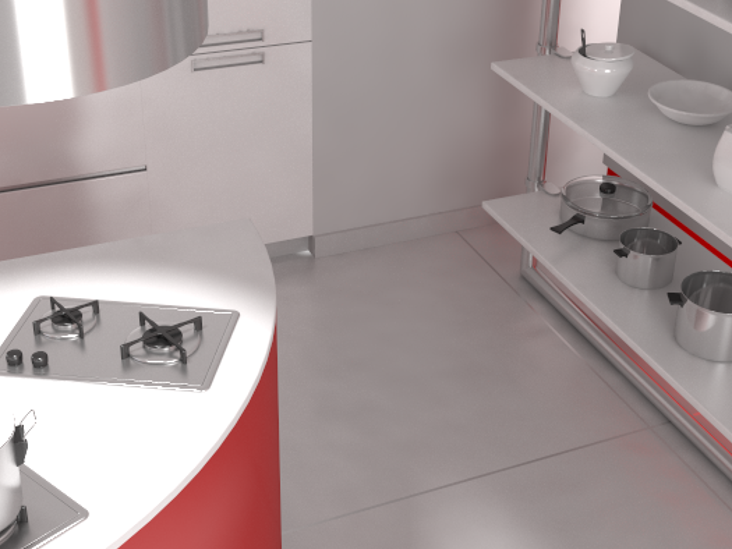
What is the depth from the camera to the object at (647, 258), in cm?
383.5
